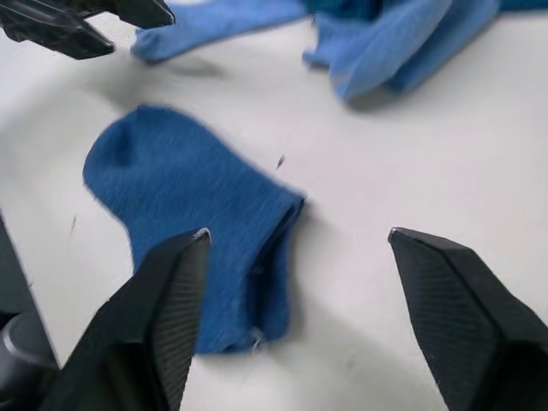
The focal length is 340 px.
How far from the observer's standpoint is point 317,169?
0.609ft

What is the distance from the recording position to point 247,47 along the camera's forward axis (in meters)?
0.273

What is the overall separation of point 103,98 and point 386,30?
250mm

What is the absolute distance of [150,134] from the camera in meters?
0.221

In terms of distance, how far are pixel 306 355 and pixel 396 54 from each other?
0.155 m

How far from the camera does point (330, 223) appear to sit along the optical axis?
0.165m

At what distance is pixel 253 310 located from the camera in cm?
14.4

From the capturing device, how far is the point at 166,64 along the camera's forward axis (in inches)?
11.71

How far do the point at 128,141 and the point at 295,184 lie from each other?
0.396 feet

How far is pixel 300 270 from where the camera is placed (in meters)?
0.157

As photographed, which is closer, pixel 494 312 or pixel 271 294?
pixel 494 312

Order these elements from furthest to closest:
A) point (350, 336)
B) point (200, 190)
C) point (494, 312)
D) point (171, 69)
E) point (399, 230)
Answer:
point (171, 69) → point (200, 190) → point (350, 336) → point (399, 230) → point (494, 312)

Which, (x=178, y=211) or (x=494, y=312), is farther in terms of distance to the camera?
(x=178, y=211)

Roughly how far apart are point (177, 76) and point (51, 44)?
0.092 meters

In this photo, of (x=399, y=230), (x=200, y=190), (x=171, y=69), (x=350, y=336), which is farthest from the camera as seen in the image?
(x=171, y=69)

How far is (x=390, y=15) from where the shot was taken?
7.29 inches

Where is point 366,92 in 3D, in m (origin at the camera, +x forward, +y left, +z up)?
(0.205, -0.058, 0.069)

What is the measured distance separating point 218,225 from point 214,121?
0.099 meters

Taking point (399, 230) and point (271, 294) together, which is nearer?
point (399, 230)

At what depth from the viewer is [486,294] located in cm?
6.4

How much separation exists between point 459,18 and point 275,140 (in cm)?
12.9

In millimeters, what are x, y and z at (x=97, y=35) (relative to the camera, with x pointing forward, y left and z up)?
(203, 108, 104)

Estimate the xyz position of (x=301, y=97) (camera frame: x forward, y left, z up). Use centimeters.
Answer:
(22.1, -1.9, 7.1)
